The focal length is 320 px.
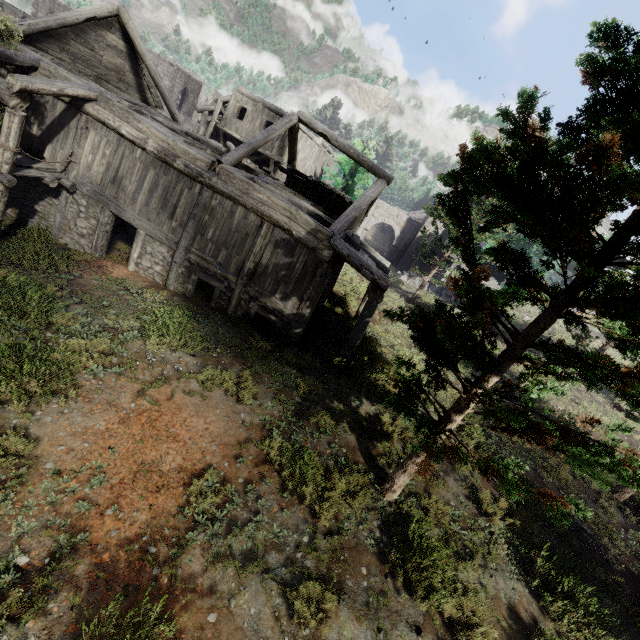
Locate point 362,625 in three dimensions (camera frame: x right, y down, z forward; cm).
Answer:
(67, 480, 503)

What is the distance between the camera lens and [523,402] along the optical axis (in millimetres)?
6418

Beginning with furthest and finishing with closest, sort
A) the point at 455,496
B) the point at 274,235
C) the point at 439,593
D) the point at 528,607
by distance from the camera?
the point at 274,235 > the point at 455,496 > the point at 528,607 > the point at 439,593

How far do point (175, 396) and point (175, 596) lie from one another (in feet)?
11.8

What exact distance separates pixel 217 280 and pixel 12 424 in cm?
708

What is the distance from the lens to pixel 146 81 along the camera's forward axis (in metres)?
17.3

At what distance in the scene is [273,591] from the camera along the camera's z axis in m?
4.93

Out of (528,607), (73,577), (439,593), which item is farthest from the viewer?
(528,607)

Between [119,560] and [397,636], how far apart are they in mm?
4465

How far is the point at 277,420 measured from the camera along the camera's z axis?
7.90m

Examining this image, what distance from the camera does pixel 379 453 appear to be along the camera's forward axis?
8617 mm

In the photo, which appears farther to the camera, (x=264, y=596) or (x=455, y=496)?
(x=455, y=496)

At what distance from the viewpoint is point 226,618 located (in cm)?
448

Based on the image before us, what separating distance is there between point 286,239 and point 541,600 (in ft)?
36.3

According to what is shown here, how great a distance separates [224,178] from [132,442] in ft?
27.4

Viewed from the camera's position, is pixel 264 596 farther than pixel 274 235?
No

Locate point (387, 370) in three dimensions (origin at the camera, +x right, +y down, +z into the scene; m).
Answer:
(2.53, 1.89, 11.98)

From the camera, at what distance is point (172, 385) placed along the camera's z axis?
23.9ft

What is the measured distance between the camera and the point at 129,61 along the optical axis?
1595 centimetres

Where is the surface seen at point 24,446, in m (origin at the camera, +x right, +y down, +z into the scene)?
(-4.79, 2.05, 5.19)

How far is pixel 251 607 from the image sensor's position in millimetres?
4672

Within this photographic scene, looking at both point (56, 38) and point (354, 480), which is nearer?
point (354, 480)

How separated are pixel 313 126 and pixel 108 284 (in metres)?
10.4
